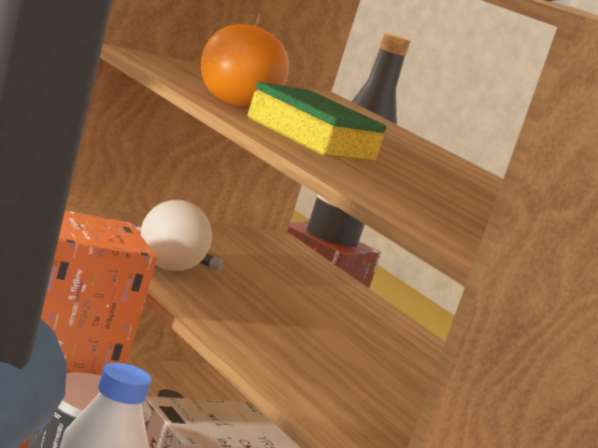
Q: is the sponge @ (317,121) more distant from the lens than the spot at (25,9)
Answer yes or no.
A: yes
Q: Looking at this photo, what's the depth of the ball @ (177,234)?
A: 38.5 inches
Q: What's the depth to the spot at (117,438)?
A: 29.9 inches
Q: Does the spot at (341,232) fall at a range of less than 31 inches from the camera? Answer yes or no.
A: no
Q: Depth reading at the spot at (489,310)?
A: 26.8 inches
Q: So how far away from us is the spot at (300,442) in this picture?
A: 30.6 inches
